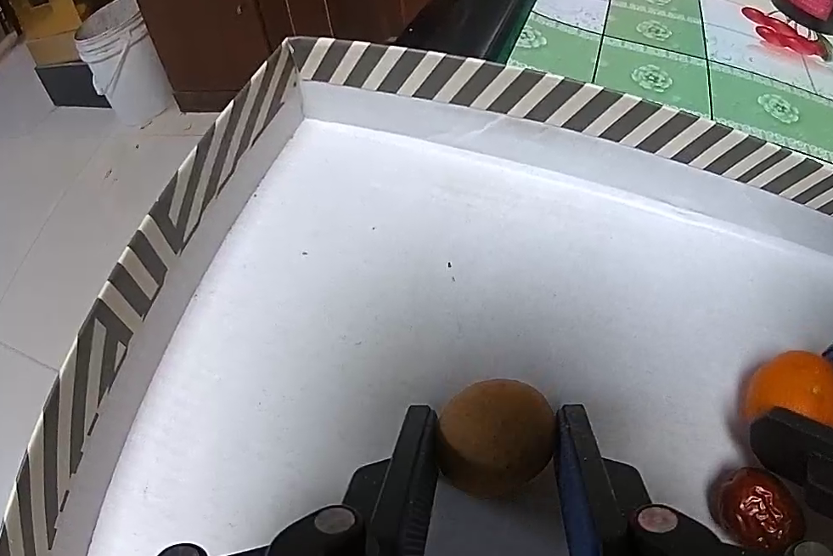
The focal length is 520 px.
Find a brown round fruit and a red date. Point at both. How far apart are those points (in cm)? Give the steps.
Brown round fruit: pixel (497, 439), depth ≈ 10.7 cm
Red date: pixel (760, 508), depth ≈ 11.3 cm
Offset across the image ≈ 7.2 cm
Depth offset = 11.3 - 10.7 = 0.6 cm
Distance = √(offset across the image² + depth offset²) = √(7.2² + 0.6²) = 7.2 cm
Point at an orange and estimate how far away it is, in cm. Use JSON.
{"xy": [796, 388], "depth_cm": 12.0}
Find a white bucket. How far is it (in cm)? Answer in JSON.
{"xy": [121, 56], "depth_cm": 116.9}
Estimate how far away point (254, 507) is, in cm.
11.3
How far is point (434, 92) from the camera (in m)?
0.163
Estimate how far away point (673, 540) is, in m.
0.072
